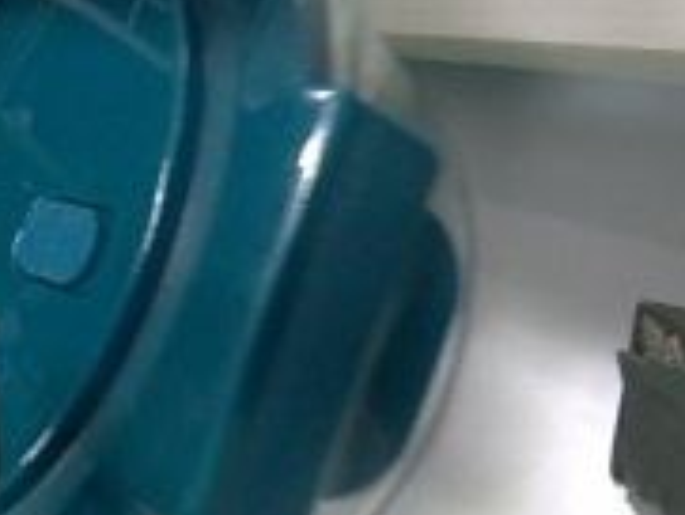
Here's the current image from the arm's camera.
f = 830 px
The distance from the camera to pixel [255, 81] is 10.2 cm.
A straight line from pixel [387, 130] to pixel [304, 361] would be 2.7 cm long.
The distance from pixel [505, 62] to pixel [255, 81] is 7.0 cm.
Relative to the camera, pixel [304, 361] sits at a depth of 9.2 cm.
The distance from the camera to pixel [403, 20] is 16.8 cm.
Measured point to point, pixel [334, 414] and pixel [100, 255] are 4.0 cm apart.
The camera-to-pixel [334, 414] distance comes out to 9.6 cm.
